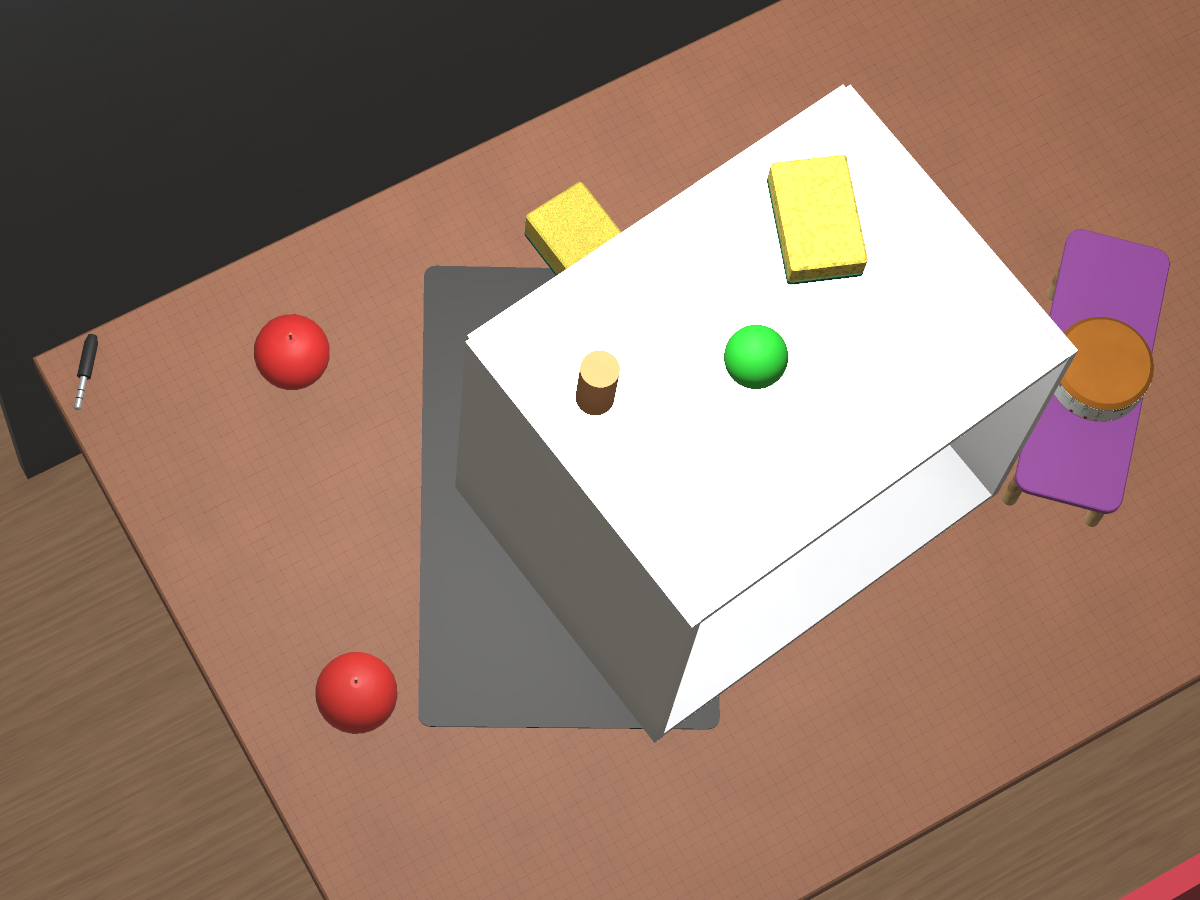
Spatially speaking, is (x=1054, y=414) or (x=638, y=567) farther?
(x=1054, y=414)

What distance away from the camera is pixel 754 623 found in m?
2.543

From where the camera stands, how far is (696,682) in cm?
252.2

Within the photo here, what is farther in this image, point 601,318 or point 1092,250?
point 1092,250

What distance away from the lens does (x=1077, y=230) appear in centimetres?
260.9

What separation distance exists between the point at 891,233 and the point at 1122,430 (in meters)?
0.338

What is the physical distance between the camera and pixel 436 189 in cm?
267.8

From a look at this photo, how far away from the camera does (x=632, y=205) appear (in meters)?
2.686

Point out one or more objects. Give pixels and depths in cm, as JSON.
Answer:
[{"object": "plug", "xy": [85, 367], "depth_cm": 258.3}, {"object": "cylinder", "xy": [597, 382], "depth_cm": 221.1}]

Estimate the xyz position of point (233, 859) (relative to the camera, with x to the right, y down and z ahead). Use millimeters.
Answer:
(-380, 425, 3115)

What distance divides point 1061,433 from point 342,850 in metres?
0.696

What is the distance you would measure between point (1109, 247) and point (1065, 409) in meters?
0.159

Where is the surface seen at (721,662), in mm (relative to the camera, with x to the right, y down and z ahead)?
(102, 179, 2529)

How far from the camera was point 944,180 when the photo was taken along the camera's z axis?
2.716 m

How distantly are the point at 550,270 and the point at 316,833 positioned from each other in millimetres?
544

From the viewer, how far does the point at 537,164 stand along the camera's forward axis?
2694 millimetres

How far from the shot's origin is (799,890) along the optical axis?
2475 millimetres

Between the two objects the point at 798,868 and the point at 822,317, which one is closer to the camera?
the point at 822,317
